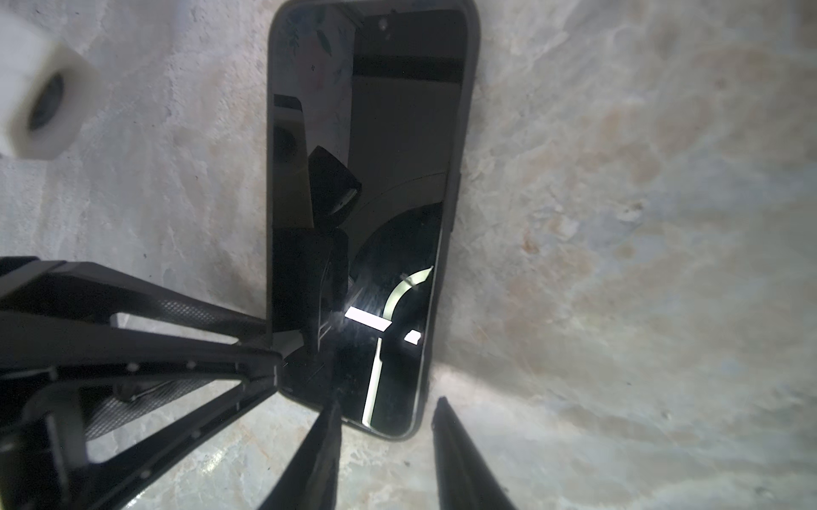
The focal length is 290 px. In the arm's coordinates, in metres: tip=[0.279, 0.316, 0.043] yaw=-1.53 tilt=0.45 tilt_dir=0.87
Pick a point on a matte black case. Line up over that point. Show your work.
Matte black case: at (449, 204)
Spot straight below the gripper: (405, 373)
Offset right in the picture ≈ 0.016 m
Offset up in the picture ≈ 0.065 m
Picture right, in the arm's axes = (cos(yaw), sin(yaw)) = (cos(-1.53), sin(-1.53)) = (0.041, -0.999)
Picture up, in the arm's axes = (-sin(yaw), cos(yaw)) = (0.999, 0.041)
Move = offset right · picture right + offset up · picture up = 0.016 · (0.041, -0.999) + 0.065 · (0.999, 0.041) = (0.066, -0.013) m
Goal = tip + move = (0.279, 0.316) + (0.066, -0.013) = (0.345, 0.303) m
Length of the move = √(0.066² + (-0.013)²) = 0.067 m
Lined up before moving (within 0.02 m)? 0.067 ≥ 0.02, so no
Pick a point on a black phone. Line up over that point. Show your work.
Black phone: at (370, 80)
Spot straight below the gripper: (405, 373)
Offset right in the picture ≈ -0.013 m
Offset up in the picture ≈ 0.107 m
Picture right, in the arm's axes = (cos(yaw), sin(yaw)) = (cos(-1.53), sin(-1.53)) = (0.041, -0.999)
Picture up, in the arm's axes = (-sin(yaw), cos(yaw)) = (0.999, 0.041)
Move = offset right · picture right + offset up · picture up = -0.013 · (0.041, -0.999) + 0.107 · (0.999, 0.041) = (0.106, 0.017) m
Goal = tip + move = (0.279, 0.316) + (0.106, 0.017) = (0.385, 0.333) m
Length of the move = √(0.106² + 0.017²) = 0.107 m
Lined up before moving (within 0.02 m)? 0.107 ≥ 0.02, so no
